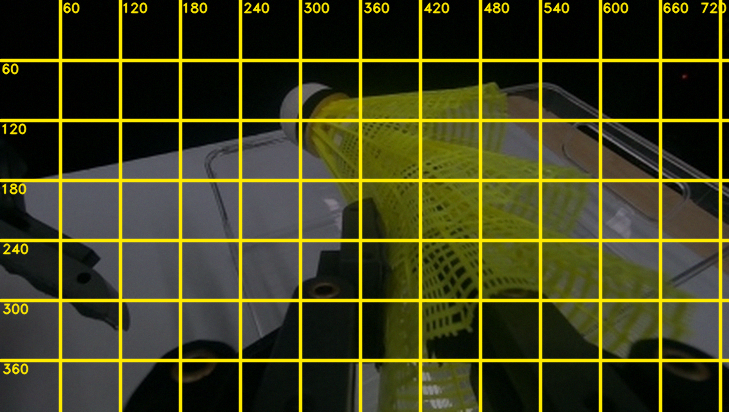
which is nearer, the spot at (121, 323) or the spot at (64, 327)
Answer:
The spot at (121, 323)
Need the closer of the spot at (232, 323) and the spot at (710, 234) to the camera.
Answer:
The spot at (232, 323)
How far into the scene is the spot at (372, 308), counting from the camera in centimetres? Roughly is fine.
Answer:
About 7 cm
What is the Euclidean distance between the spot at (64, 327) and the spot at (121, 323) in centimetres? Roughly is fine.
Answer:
About 13 cm
